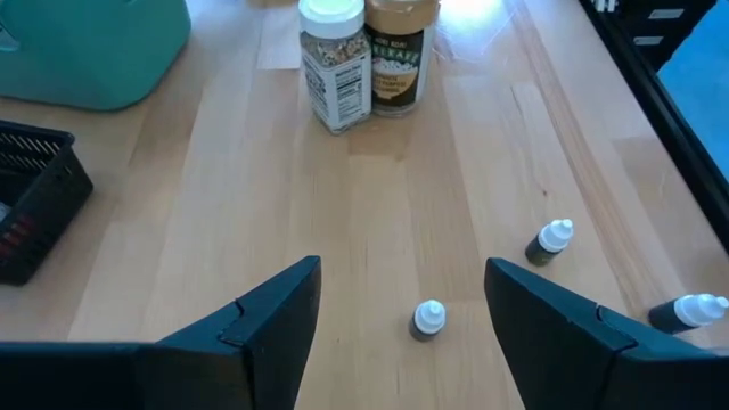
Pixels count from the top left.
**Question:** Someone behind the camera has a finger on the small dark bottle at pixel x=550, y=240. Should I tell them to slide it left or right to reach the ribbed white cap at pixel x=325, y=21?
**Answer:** Left.

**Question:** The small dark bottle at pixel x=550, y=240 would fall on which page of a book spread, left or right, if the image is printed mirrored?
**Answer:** Left.

